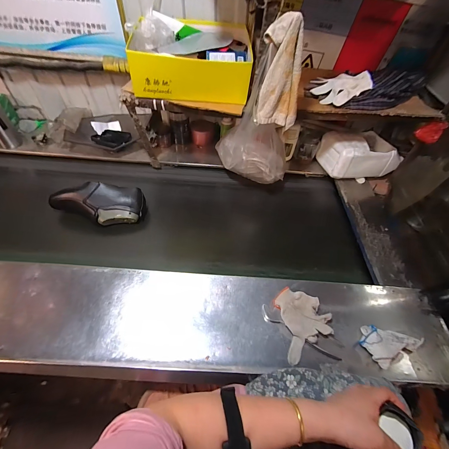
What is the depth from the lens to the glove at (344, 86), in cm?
75.6
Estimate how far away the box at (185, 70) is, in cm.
74.9
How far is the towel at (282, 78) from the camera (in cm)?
59.8
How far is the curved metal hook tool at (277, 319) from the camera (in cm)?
57.5
